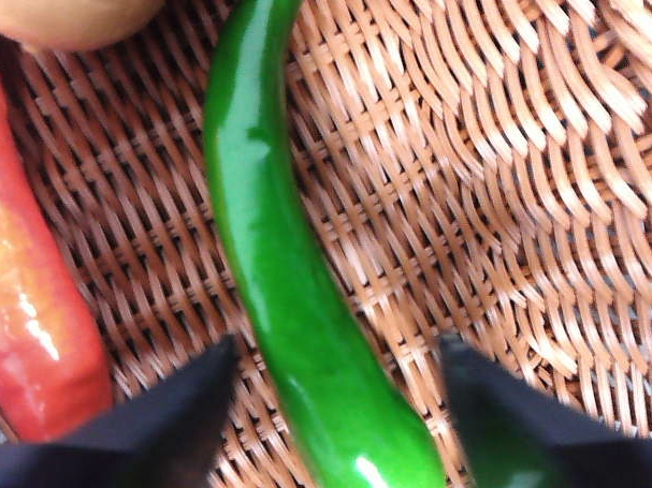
Which is nearer to us in this shot, the surface at (28, 240) or the surface at (322, 60)?
Answer: Pretty sure it's the surface at (28, 240).
I need the actual distance from the long glossy green pepper at (283, 260) to the surface at (603, 205), not the on-screen one.
Answer: I'd say 0.094 m.
The surface at (351, 48) is less than 0.06 m from camera, true? True or false?
Answer: False
Estimate the camera's range to the long glossy green pepper at (283, 260).
Answer: The depth is 0.117 m.
the depth at the surface at (603, 205)?
Answer: Estimated at 0.140 m.
Which is closest to the camera between the surface at (479, 29) and the surface at (20, 299)?
Answer: the surface at (20, 299)
How far off is the surface at (396, 326) from whoever took this picture?
Answer: About 0.149 m from the camera.
Give the 3D distance separating the surface at (351, 48) and the surface at (479, 29).
Answer: 0.037 m
